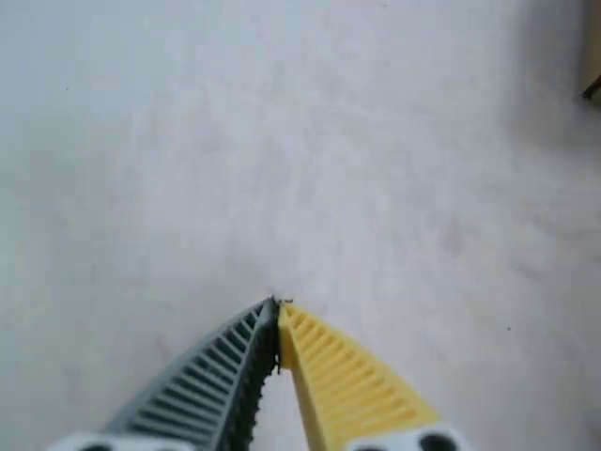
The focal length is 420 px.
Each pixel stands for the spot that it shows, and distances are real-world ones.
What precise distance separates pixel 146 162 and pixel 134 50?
0.060 metres

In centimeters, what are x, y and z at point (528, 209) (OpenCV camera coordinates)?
(8.9, -0.7, 16.7)

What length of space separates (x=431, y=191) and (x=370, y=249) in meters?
0.035

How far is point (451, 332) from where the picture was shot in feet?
0.506

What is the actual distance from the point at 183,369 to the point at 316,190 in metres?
0.097

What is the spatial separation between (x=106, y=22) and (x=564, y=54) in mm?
213

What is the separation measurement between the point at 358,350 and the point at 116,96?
159 millimetres

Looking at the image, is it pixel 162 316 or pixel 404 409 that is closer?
pixel 404 409

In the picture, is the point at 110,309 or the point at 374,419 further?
the point at 110,309

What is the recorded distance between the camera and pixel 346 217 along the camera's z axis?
170 mm

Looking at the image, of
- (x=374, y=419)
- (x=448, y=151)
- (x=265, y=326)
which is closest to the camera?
(x=374, y=419)

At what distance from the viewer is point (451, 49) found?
0.191 m

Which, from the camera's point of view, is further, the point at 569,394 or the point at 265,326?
the point at 569,394

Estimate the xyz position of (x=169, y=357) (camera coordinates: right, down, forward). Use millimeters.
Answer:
(-48, 48, 156)

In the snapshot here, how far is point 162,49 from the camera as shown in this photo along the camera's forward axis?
0.654 feet

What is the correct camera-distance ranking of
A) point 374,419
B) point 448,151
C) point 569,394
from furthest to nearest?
1. point 448,151
2. point 569,394
3. point 374,419

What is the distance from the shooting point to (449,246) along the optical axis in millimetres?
164

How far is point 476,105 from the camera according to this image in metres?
0.182

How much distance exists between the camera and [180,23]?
0.204 metres

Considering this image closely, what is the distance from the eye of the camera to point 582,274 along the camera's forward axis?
15.9 cm

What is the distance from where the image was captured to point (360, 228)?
0.168m

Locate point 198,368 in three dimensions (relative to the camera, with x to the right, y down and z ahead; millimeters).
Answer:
(-23, 32, 96)

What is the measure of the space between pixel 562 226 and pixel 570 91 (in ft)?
0.204
